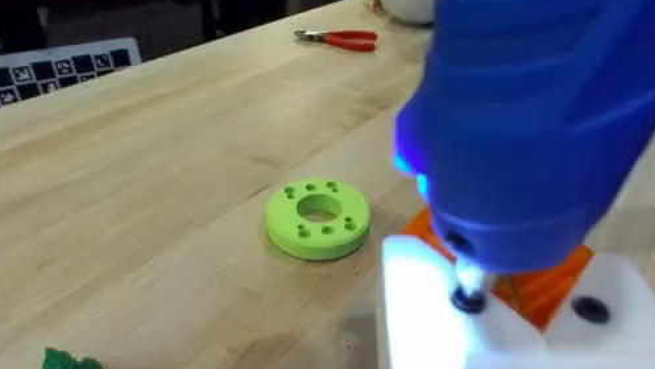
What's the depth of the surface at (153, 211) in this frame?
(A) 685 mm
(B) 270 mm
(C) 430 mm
C
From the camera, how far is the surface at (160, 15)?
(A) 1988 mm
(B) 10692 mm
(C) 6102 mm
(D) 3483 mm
D
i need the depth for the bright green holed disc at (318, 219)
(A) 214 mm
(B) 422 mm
B
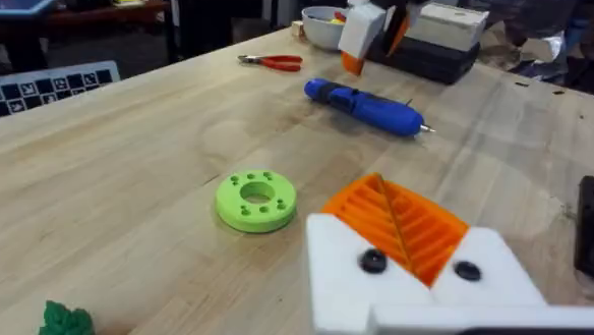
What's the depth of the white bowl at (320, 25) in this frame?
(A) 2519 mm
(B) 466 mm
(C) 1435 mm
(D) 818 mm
D
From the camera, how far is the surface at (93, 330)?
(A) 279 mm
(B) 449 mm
A
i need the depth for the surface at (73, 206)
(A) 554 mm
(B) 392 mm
B
